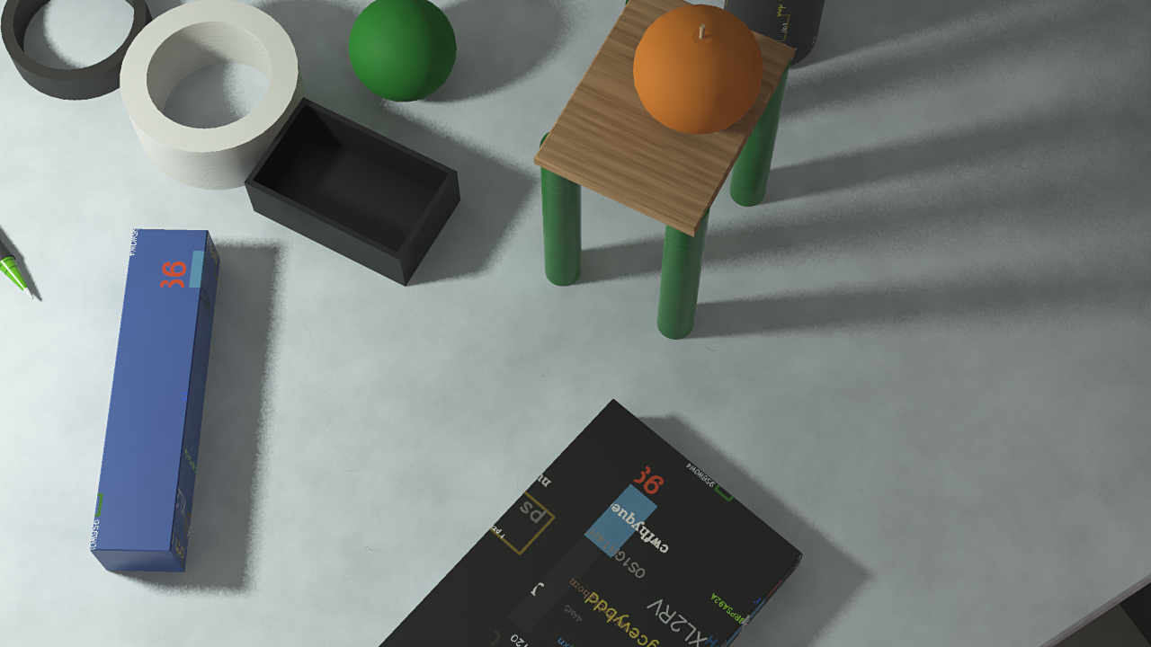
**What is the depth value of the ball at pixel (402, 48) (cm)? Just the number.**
112

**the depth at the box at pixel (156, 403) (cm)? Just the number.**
105

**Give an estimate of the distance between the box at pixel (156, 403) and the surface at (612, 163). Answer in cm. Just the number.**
29

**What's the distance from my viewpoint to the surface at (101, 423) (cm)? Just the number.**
108

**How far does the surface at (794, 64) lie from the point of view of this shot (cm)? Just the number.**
117

